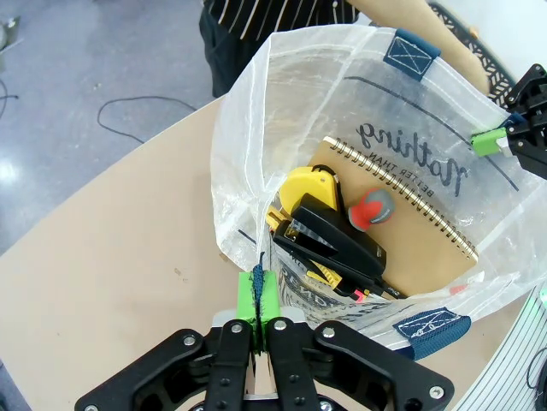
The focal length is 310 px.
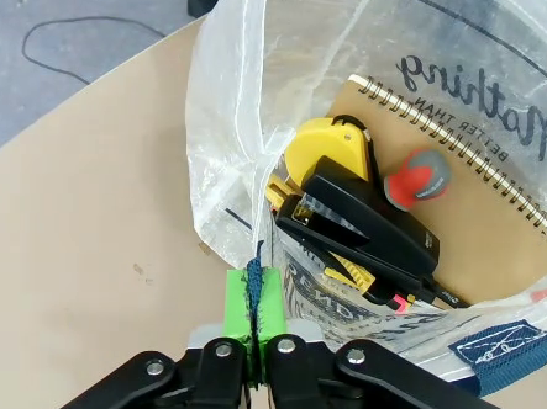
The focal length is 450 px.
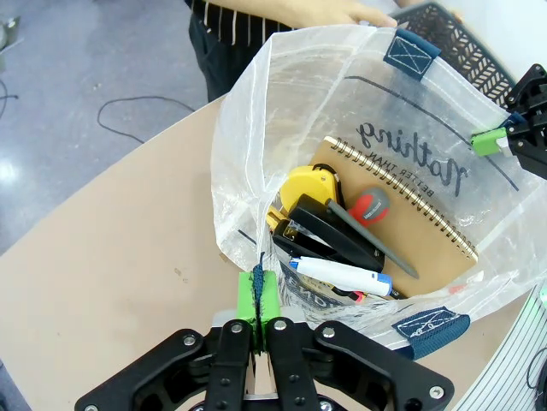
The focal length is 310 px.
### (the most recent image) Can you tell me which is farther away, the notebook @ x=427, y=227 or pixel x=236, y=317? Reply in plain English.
Comparing pixel x=236, y=317 and the notebook @ x=427, y=227, the more distant object is the notebook @ x=427, y=227.

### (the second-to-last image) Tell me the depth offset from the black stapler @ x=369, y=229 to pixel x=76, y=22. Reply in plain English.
Pixel x=76, y=22 sits deeper in the scene than the black stapler @ x=369, y=229, by 108.9 cm.

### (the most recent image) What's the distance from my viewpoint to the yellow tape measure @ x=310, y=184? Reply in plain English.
The yellow tape measure @ x=310, y=184 appears at a camera distance of 31.0 cm.

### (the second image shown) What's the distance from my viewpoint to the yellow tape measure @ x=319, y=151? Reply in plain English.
The distance from the camera to the yellow tape measure @ x=319, y=151 is 31.9 cm.

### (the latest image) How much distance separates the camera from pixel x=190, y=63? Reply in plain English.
Pixel x=190, y=63 lies at roughly 154.6 cm from the camera.

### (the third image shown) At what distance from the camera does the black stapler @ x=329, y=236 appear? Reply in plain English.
In camera coordinates, the black stapler @ x=329, y=236 has a depth of 30.9 cm.

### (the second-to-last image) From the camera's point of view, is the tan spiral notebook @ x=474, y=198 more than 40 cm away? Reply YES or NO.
NO.

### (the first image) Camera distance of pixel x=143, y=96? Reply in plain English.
Along the camera's viewing axis, pixel x=143, y=96 is 145.3 cm out.

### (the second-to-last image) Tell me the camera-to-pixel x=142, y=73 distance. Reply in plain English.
The camera sees pixel x=142, y=73 at a depth of 40.1 cm.

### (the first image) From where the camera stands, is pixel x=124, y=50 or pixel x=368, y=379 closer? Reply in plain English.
The nearer to the camera, of pixel x=124, y=50 and pixel x=368, y=379, is pixel x=368, y=379.

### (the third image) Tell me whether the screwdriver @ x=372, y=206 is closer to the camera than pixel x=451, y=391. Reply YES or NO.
NO.

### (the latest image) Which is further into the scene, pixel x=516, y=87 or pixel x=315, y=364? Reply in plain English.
For pixel x=516, y=87 versus pixel x=315, y=364, the deeper object is pixel x=516, y=87.

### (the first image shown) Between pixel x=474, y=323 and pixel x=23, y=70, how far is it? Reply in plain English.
The real-world distance between pixel x=23, y=70 and pixel x=474, y=323 is approximately 250.0 cm.

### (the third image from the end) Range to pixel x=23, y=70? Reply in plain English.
Along the camera's viewing axis, pixel x=23, y=70 is 142.4 cm out.

